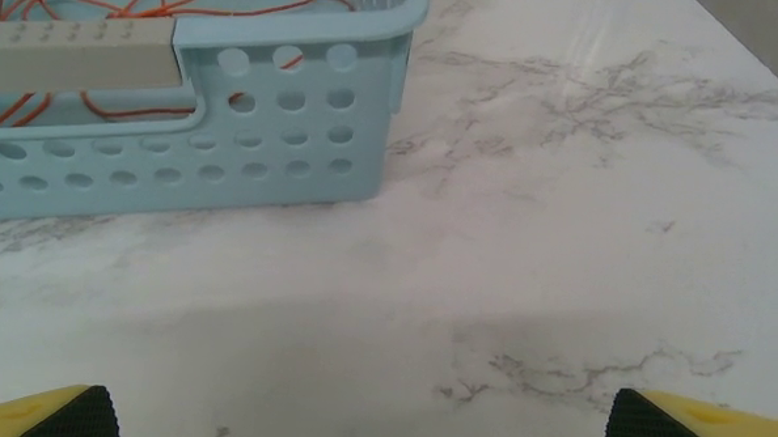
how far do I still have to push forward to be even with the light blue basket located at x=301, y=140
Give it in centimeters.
about 9.2 centimeters
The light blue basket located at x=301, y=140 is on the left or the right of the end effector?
left
